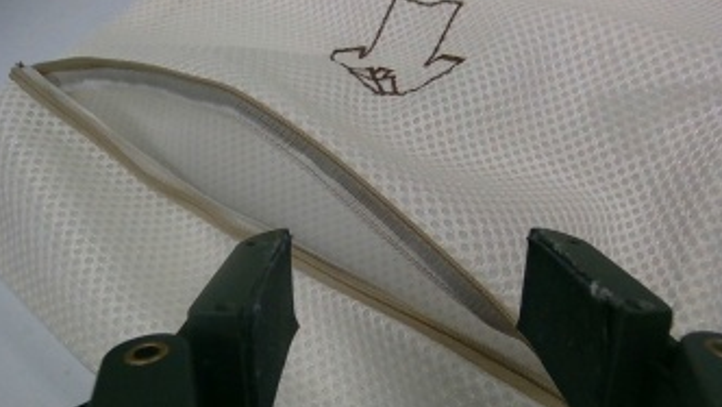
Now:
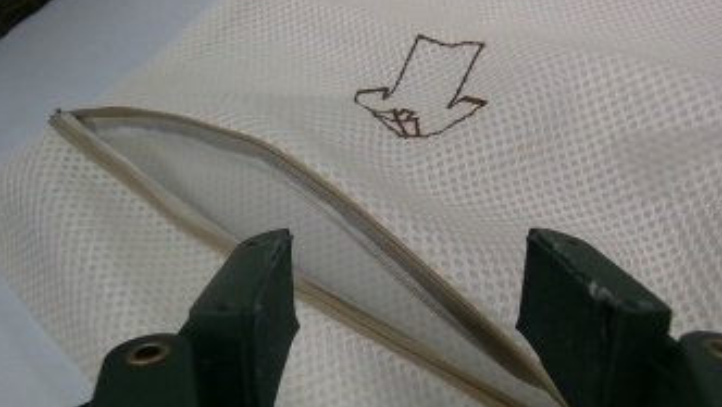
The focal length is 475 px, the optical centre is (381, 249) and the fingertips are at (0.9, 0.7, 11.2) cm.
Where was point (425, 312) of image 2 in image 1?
[412, 272]
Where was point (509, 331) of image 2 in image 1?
[496, 293]
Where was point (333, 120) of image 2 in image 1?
[308, 75]
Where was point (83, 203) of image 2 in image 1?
[48, 159]
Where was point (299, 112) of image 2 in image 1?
[272, 65]
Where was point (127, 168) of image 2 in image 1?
[94, 125]
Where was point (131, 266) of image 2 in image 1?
[100, 223]
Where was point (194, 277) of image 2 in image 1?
[167, 236]
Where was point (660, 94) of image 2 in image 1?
[635, 52]
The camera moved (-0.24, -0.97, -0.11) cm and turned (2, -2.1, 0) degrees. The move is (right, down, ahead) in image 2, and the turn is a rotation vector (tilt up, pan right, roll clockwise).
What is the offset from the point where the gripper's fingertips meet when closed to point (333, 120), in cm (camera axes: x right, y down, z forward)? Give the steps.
Same point in image 1: (308, 75)
Lens distortion: small
With the camera's turn undone = (308, 75) rotated by (-2, 2.1, 0) degrees = (326, 94)
Shift in y = 94 − 120 = -26 px
Pixels from centre = 94 − 249 = -155 px
Depth = (focal length × move down − pixels from centre × move ahead) / shift = (475 × (-0.97) − (-155) × (-0.11)) / (-26) = (-460.75 − 17.05) / (-26) = -477.8 / (-26) = 18.4 cm
Right of the camera = (x − centre x) × depth / focal length = (333 − 381) × 18.4 / 475 = -1.9 cm
Down from the camera = (y − centre y) × depth / focal length = (120 − 249) × 18.4 / 475 = -5.0 cm
From the fingertips = (right, down, depth) − fingertips = (-1.9, -5.0, 18.4) − (0.9, 0.7, 11.2) = (-2.8, -5.7, 7.2) cm
Would closing now pinch that exact spot? no
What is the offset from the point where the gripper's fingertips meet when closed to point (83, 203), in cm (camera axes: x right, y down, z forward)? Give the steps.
Same point in image 1: (48, 159)
Lens distortion: small
With the camera's turn undone = (48, 159) rotated by (-2, 2.1, 0) degrees = (75, 178)
Shift in y = 178 − 203 = -25 px
Pixels from centre = 178 − 249 = -71 px
Depth = (focal length × move down − pixels from centre × move ahead) / shift = (475 × (-0.97) − (-71) × (-0.11)) / (-25) = (-460.75 − 7.81) / (-25) = -468.56 / (-25) = 18.7 cm
Right of the camera = (x − centre x) × depth / focal length = (83 − 381) × 18.7 / 475 = -11.7 cm
Down from the camera = (y − centre y) × depth / focal length = (203 − 249) × 18.7 / 475 = -1.8 cm
From the fingertips = (right, down, depth) − fingertips = (-11.7, -1.8, 18.7) − (0.9, 0.7, 11.2) = (-12.6, -2.5, 7.5) cm
Would closing now pinch that exact spot? no
